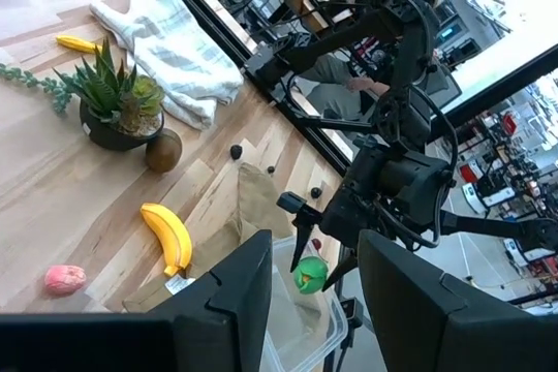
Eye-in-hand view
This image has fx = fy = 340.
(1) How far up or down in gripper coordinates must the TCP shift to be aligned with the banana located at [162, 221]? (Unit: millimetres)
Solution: 129mm down
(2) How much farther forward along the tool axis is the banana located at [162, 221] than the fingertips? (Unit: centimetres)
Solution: 28.9cm
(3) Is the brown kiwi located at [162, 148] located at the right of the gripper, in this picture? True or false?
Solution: False
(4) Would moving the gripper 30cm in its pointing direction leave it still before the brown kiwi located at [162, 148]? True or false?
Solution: True
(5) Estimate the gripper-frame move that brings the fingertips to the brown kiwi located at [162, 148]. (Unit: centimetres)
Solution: 18.8cm left, then 4.9cm down, then 35.7cm forward
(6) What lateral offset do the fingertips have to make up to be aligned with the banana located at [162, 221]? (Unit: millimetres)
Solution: 174mm left
